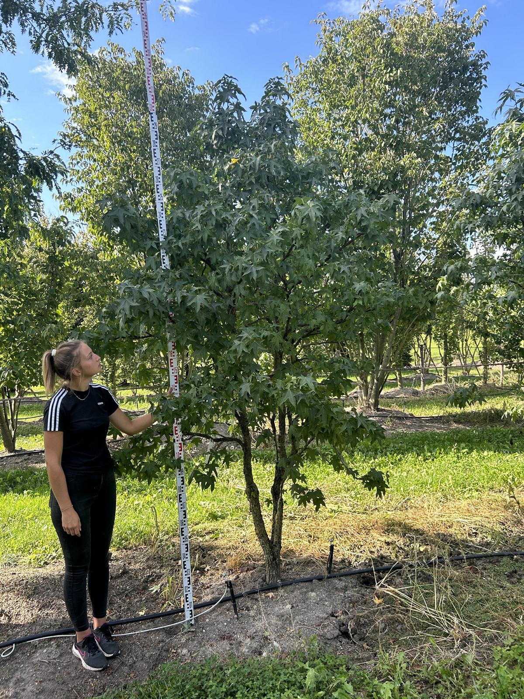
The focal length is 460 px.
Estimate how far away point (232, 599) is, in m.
2.846
